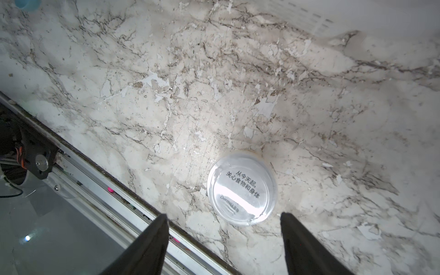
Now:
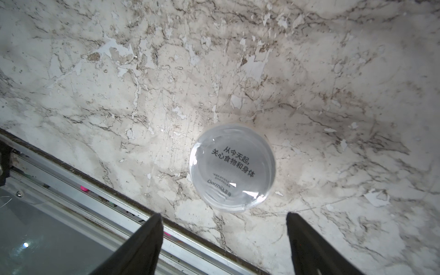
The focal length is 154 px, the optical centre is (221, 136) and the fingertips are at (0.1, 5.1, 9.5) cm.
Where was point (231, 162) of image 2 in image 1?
[241, 184]
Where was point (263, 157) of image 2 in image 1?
[266, 183]
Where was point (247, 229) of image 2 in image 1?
[249, 245]
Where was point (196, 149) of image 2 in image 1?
[214, 170]
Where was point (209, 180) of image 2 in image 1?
[222, 196]
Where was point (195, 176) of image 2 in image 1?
[211, 192]
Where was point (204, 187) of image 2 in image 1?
[217, 201]
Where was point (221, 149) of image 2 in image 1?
[234, 172]
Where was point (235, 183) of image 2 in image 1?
[242, 201]
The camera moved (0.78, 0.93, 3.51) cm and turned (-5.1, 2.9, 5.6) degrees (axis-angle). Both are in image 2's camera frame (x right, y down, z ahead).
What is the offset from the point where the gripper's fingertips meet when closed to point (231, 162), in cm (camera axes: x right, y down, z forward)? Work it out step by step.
Same point in image 1: (241, 184)
Lens distortion: small
With the camera's turn undone = (241, 184) rotated by (5.1, -2.9, -5.6) degrees = (237, 167)
Parallax in x = 237 - 231 = 6 px, too small to triangulate
Depth by eye ~ 12.5 cm
Right of the camera = (x - centre x) * depth / focal length = (231 - 221) * 12.5 / 154 = 0.8 cm
Down from the camera = (y - centre y) * depth / focal length = (162 - 136) * 12.5 / 154 = 2.1 cm
Offset = (right, down, depth) - fingertips = (0.8, 2.1, 12.5) - (0.1, 5.1, 9.5) = (0.7, -3.0, 3.0) cm
If I closed now, would that point be between the fingertips? no
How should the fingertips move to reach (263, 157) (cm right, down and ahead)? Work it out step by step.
Same point in image 1: (266, 183)
Lens distortion: small
With the camera's turn undone = (266, 183) rotated by (5.1, -2.9, -5.6) degrees = (260, 164)
Parallax in y = 164 - 157 = 7 px, too small to triangulate
Depth by eye ~ 11.8 cm
Right of the camera = (x - centre x) * depth / focal length = (263 - 221) * 11.8 / 154 = 3.2 cm
Down from the camera = (y - centre y) * depth / focal length = (157 - 136) * 11.8 / 154 = 1.6 cm
Offset = (right, down, depth) - fingertips = (3.2, 1.6, 11.8) - (0.1, 5.1, 9.5) = (3.1, -3.5, 2.3) cm
If I closed now, would that point be between the fingertips? no
